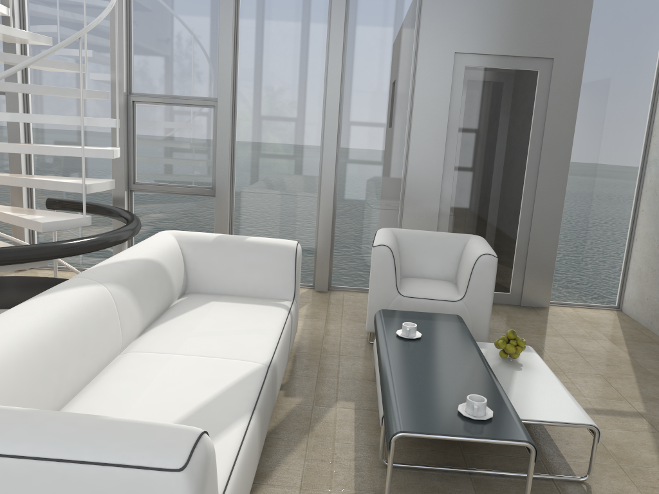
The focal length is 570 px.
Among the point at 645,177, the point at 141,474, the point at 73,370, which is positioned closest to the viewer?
the point at 141,474

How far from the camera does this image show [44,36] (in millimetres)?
4443

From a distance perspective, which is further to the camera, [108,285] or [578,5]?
[578,5]

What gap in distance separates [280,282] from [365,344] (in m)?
0.79

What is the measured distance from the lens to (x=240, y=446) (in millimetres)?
1913

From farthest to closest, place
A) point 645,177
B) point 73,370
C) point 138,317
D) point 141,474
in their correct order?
point 645,177
point 138,317
point 73,370
point 141,474

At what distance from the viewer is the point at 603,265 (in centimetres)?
505

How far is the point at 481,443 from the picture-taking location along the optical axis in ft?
8.92

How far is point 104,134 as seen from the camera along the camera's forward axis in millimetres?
5019

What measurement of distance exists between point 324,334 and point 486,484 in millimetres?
1814

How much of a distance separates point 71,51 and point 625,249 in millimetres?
5114

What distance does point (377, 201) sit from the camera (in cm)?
503

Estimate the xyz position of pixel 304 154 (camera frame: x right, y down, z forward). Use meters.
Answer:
(-0.22, -0.81, 4.98)

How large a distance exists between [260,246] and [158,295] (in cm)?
77

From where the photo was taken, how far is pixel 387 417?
2.17m

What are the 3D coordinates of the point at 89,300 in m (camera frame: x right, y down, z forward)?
(-0.99, 0.22, 2.35)

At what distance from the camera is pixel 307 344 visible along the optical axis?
3833 millimetres

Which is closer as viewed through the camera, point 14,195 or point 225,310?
point 225,310

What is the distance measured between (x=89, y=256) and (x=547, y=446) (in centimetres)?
420

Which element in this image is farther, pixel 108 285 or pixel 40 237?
pixel 40 237

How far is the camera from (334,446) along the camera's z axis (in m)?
2.62

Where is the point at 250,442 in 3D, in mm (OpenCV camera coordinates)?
(-279, 692, 2021)

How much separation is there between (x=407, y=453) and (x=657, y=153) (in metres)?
3.56
